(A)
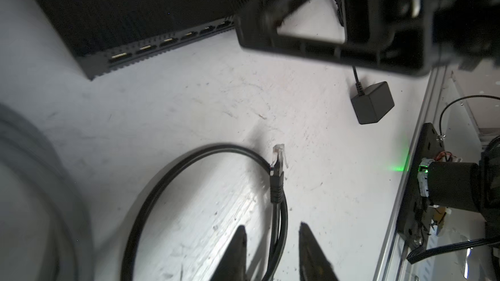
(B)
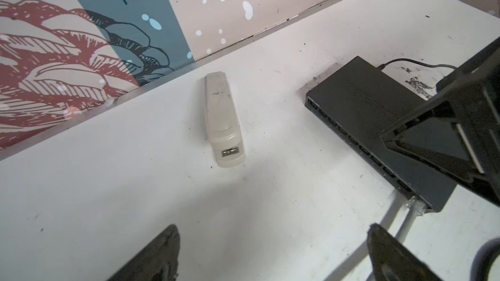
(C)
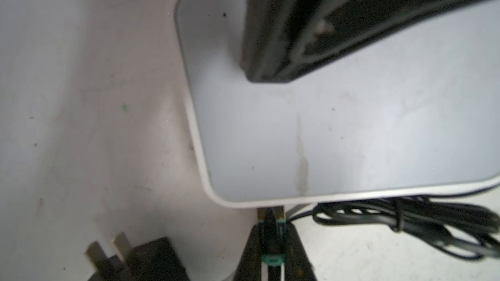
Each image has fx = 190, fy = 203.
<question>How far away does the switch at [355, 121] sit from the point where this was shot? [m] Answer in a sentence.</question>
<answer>The estimated depth of the switch at [355, 121] from the camera is 0.062 m.</answer>
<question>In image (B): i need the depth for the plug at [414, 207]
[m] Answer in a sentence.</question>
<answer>Seen from the camera, the plug at [414, 207] lies at a depth of 0.185 m.</answer>
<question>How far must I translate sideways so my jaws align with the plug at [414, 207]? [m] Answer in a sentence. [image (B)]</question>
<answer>In the left-right direction, the plug at [414, 207] is displaced from the claw by 0.139 m right.</answer>
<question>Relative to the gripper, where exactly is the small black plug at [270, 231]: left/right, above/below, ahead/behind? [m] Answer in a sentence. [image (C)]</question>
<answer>My fingers reach the small black plug at [270, 231] once I move 0.000 m left, 0.013 m up and 0.008 m back.</answer>
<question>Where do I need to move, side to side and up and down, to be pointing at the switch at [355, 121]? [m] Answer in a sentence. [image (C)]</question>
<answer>Lining up the fingers on the switch at [355, 121] means moving them 0.028 m right and 0.060 m up.</answer>
